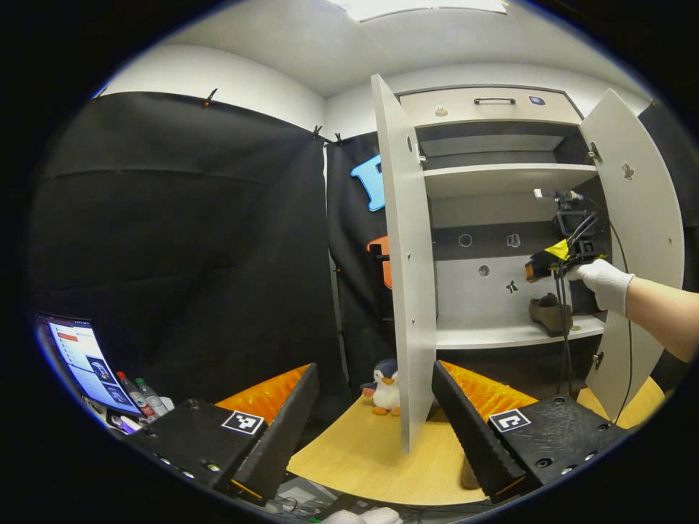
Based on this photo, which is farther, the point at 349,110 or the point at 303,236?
the point at 349,110

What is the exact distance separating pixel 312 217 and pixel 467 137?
1.005 m

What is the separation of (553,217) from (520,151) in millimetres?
311

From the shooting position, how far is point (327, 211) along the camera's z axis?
59.33 inches

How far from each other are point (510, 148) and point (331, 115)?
83.28 inches

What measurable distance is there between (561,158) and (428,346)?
0.828 m

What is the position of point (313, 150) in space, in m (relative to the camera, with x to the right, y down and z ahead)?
(-0.257, -0.822, 1.350)

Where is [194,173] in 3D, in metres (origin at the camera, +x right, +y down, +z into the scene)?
(-0.621, -0.387, 0.704)

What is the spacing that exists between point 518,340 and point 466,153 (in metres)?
0.735

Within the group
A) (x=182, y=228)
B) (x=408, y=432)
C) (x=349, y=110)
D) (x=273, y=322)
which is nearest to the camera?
(x=408, y=432)

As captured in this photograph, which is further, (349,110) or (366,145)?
(349,110)

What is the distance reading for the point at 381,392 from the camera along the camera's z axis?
664 millimetres

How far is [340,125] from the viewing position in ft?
6.502

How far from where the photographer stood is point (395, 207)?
272 mm

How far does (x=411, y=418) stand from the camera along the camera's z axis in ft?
0.943

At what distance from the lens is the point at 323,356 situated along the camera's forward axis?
136.2 centimetres

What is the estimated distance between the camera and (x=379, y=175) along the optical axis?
1.367 meters

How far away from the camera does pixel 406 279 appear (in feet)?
0.944

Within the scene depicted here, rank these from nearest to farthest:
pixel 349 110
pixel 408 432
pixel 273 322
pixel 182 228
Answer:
pixel 408 432
pixel 182 228
pixel 273 322
pixel 349 110

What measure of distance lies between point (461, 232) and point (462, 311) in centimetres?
31.0

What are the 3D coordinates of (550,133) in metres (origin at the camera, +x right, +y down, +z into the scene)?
(0.600, -0.472, 0.408)

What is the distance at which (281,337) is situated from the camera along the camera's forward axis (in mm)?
1104
